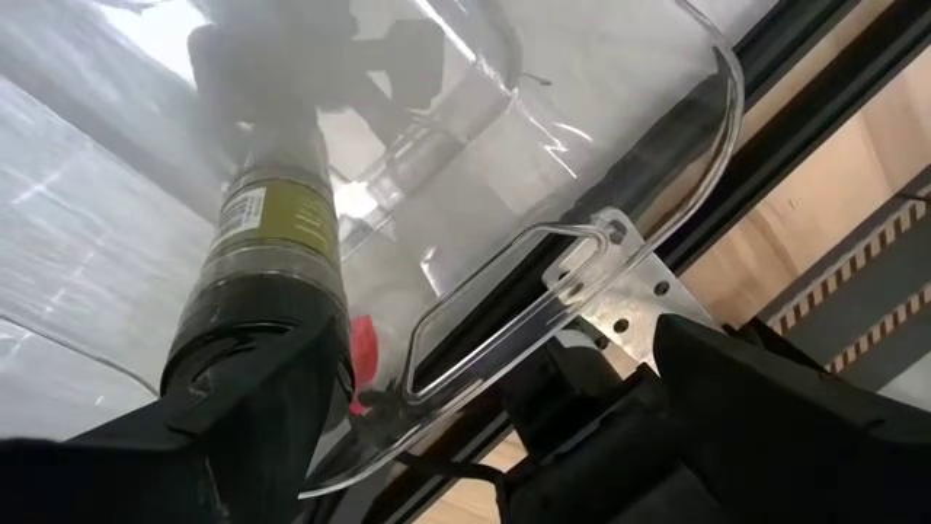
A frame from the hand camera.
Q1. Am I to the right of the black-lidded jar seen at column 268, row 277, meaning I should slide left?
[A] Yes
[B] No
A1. A

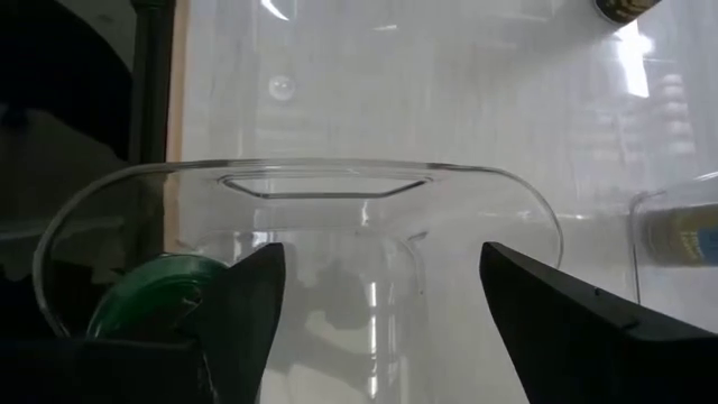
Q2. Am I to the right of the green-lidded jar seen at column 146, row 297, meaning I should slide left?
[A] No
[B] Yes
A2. B

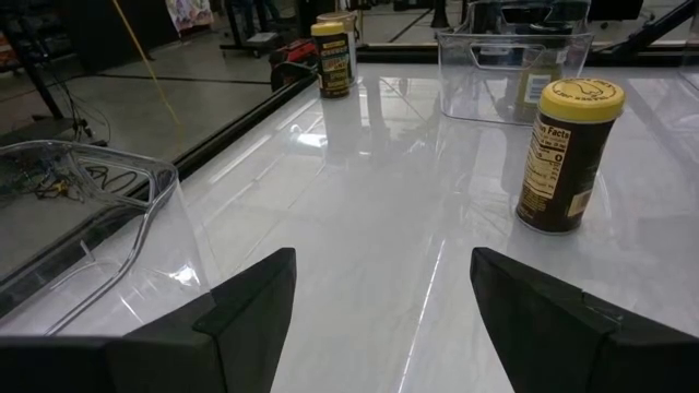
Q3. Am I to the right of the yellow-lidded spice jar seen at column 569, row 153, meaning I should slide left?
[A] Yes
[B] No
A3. B

